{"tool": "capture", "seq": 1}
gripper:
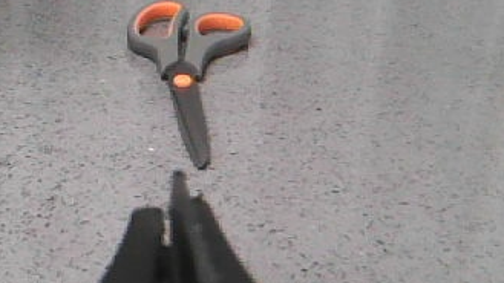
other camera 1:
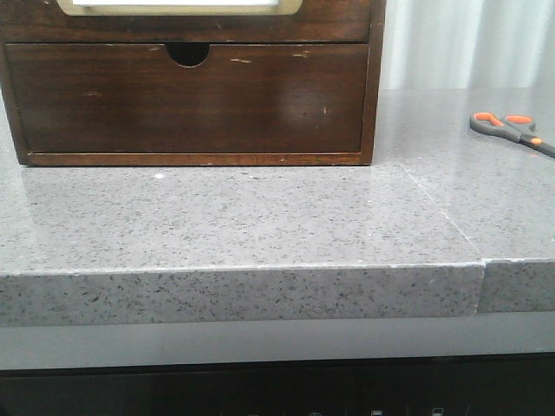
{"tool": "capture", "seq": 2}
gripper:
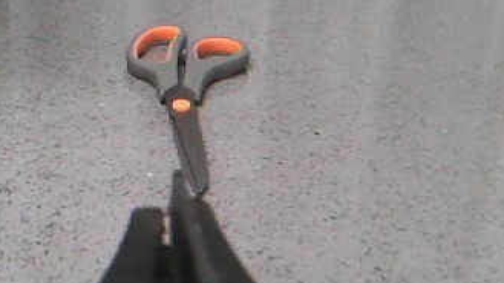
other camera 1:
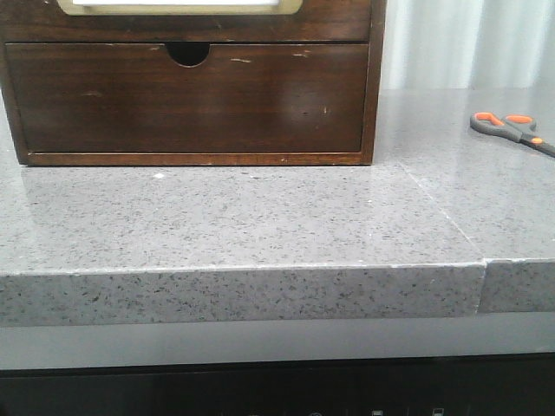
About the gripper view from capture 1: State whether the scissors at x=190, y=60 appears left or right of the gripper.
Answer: I'm going with right.
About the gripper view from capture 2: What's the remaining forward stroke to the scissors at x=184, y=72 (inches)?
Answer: Close to 12.9 in.
